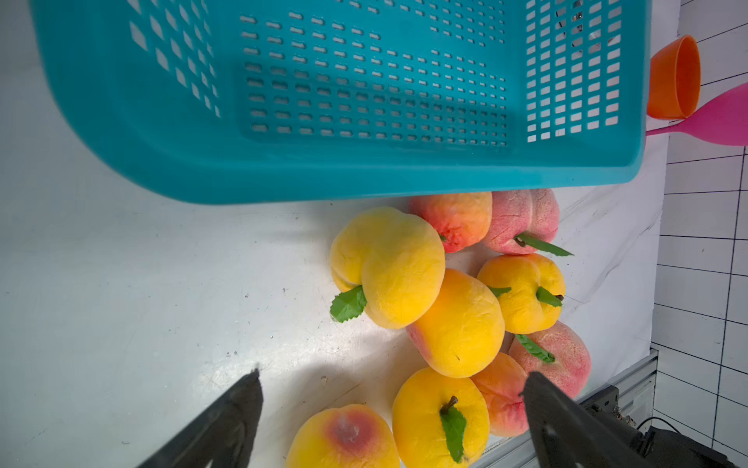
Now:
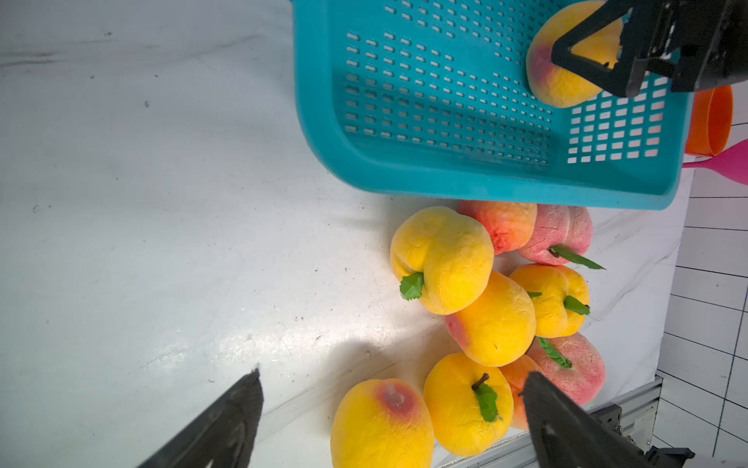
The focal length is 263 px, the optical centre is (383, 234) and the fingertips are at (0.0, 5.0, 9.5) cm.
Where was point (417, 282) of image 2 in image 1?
[355, 299]
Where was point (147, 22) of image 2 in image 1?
out of view
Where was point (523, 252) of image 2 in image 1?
[489, 244]
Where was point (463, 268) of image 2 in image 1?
[402, 278]
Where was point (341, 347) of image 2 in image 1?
[290, 378]
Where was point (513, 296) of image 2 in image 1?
[474, 298]
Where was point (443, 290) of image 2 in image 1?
[383, 305]
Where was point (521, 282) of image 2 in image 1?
[489, 278]
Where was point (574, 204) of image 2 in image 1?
[535, 186]
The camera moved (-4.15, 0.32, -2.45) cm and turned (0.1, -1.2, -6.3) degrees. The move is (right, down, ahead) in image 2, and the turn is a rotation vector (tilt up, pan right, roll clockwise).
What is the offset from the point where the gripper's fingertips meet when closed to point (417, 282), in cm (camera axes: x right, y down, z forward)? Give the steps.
Match in image 1: (355, 299)
Lens distortion: small
Corrected for the turn = (355, 299) rotated by (-0.1, 1.2, 6.3) degrees = (354, 296)
Parallax in x = 354 − 417 = -63 px
Pixels from centre = 354 − 383 = -29 px
Depth = (focal length × move right − pixels from centre × move ahead) ÷ parallax = (263 × (-4.15) − (-29) × (-2.45)) ÷ (-63) = (-1091.45 − 71.05) ÷ (-63) = -1162.5 ÷ (-63) = 18.5 cm
Right of the camera ≈ 2.3 cm
Down from the camera ≈ 3.2 cm
From the fingertips = (right, down, depth) − fingertips = (2.3, 3.2, 18.5) − (0.0, 5.0, 9.5) = (2.3, -1.8, 9.0) cm
If I closed now, would that point be between the fingertips? no
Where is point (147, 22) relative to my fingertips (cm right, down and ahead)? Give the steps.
Match in image 1: out of view, so can't triangulate
Depth ≈ 14.7 cm
Right of the camera ≈ -13.3 cm
Down from the camera ≈ -11.1 cm
From the fingertips = (right, down, depth) − fingertips = (-13.3, -11.1, 14.7) − (0.0, 5.0, 9.5) = (-13.3, -16.1, 5.2) cm
If I closed now, would that point be between the fingertips? no
